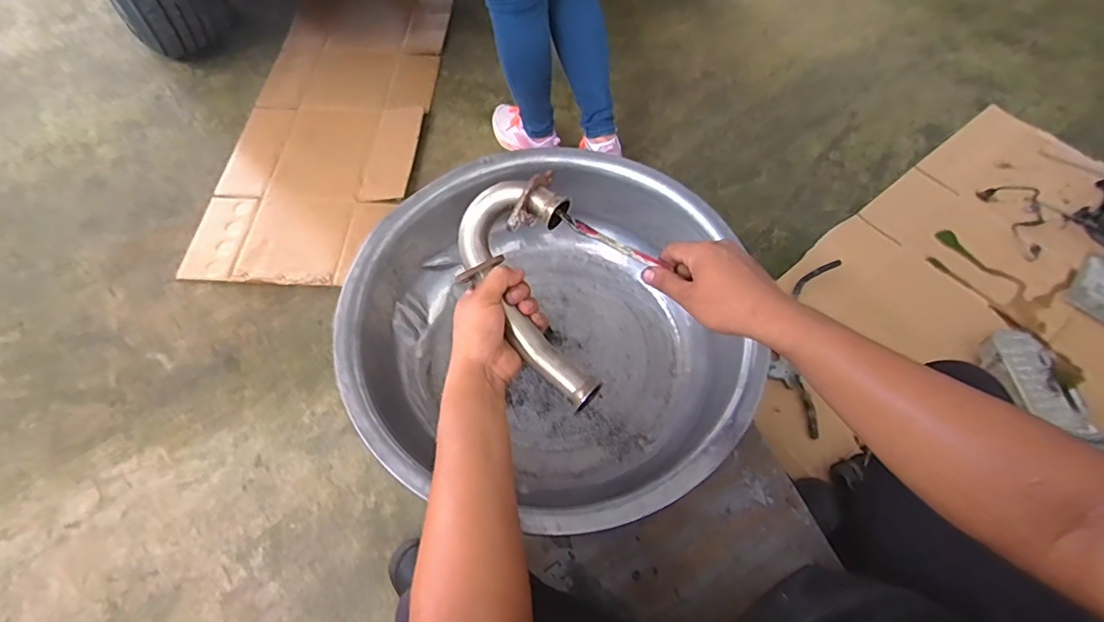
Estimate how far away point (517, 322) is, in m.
0.507
